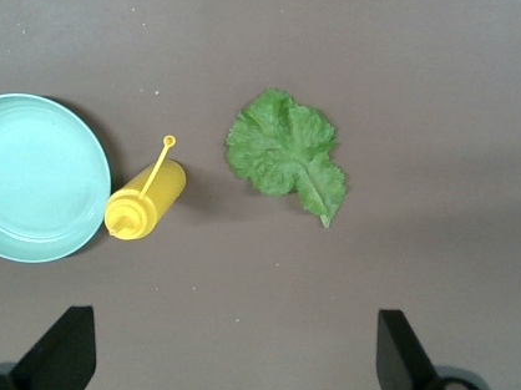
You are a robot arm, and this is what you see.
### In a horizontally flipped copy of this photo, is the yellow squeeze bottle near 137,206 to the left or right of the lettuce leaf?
right

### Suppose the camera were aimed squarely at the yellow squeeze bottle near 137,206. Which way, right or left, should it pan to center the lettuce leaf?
right

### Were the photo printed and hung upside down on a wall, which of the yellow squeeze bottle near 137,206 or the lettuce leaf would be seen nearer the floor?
the lettuce leaf

